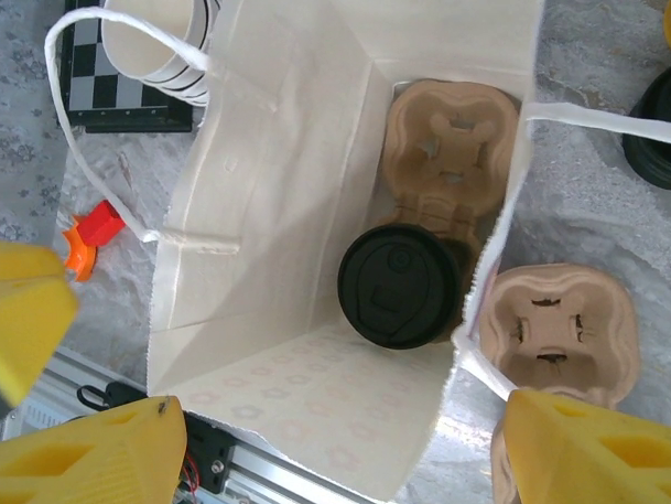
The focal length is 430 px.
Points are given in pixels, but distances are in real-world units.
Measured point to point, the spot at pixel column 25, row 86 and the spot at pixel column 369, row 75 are 53.3 centimetres apart.
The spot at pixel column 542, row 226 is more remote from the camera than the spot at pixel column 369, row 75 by 5.7 centimetres.
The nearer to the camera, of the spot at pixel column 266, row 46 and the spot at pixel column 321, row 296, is the spot at pixel column 266, row 46.
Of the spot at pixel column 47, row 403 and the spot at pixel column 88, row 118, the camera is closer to the spot at pixel column 88, row 118.
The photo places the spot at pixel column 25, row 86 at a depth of 58.7 centimetres.
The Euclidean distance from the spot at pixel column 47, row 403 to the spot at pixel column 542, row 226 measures 68.4 centimetres.
